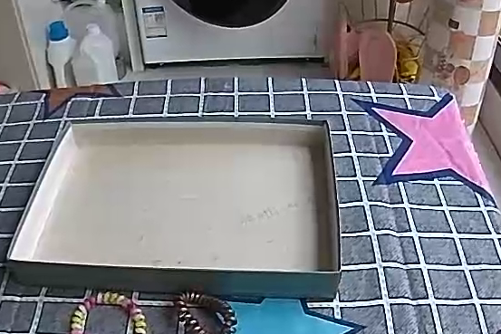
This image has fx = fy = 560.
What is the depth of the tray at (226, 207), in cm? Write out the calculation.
Physical size ≈ 30.4 cm
Edges: (27, 205), (337, 210)
Apparent size = √((337 − 27)² + (210 − 205)²) = 310 px
Depth = focal length × physical size / apparent size = 560 × 30.4 / 310 = 54.9 cm
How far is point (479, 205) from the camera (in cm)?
52.7
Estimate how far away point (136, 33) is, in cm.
169.0
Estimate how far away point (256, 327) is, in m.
0.451
